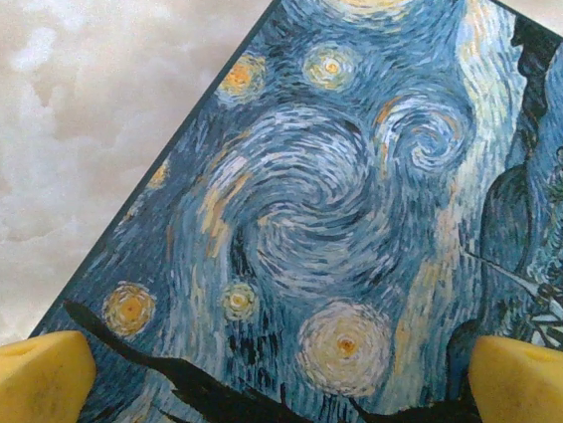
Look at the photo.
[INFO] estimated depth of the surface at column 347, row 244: 10.2 cm
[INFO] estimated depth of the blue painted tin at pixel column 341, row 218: 10.3 cm
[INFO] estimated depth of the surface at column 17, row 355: 7.7 cm
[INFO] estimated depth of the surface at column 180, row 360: 9.4 cm
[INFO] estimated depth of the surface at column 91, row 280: 9.5 cm
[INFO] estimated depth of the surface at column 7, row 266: 16.6 cm
